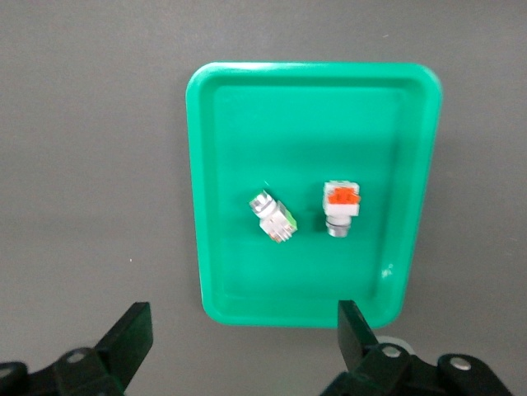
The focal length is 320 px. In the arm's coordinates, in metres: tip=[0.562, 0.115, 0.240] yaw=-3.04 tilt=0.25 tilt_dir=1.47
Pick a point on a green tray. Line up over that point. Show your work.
Green tray: at (284, 128)
Spot straight below the gripper: (265, 193)
Gap right in the image: about 0.022 m
Gap up in the image: about 0.072 m
Image right, in the arm's axes = (cos(yaw), sin(yaw)) = (cos(-3.04), sin(-3.04)) = (-0.995, -0.101)
Image up, in the arm's axes = (-sin(yaw), cos(yaw)) = (0.101, -0.995)
Move = gap right * image right + gap up * image up = 0.022 * (-0.995, -0.101) + 0.072 * (0.101, -0.995) = (-0.015, -0.074) m
Target = tip + move = (0.562, 0.115) + (-0.015, -0.074) = (0.547, 0.041) m
Distance to move = sqrt((-0.015)^2 + (-0.074)^2) = 0.076 m
Lined up to begin with (within 0.02 m)? 0.076 >= 0.02, so no
